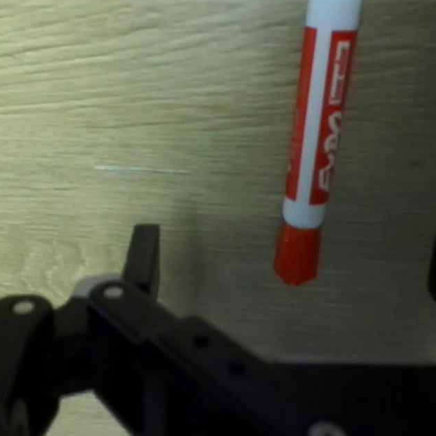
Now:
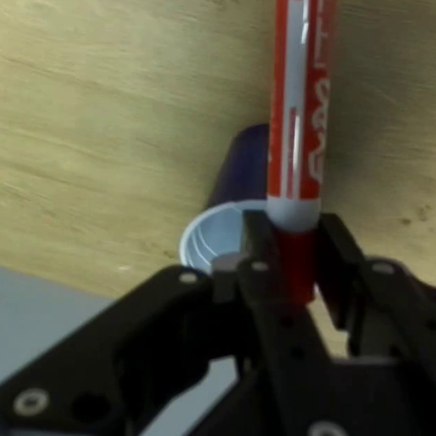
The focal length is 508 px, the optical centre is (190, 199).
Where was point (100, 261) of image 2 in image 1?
out of view
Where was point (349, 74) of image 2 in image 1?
out of view
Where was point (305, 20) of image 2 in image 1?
moved
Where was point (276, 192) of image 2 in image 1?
moved
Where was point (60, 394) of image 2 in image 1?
on the gripper
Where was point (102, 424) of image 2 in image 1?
on the gripper
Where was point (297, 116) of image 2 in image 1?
moved
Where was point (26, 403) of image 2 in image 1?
on the gripper
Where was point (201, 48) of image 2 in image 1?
out of view
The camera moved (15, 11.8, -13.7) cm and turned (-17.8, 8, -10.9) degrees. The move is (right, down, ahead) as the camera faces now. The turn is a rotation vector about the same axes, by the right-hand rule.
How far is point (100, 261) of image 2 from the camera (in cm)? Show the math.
Same point in image 1: out of view, so can't triangulate
Estimated depth ~ 53.6 cm
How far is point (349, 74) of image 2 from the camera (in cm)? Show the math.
Same point in image 1: out of view, so can't triangulate
Estimated depth ~ 35.7 cm
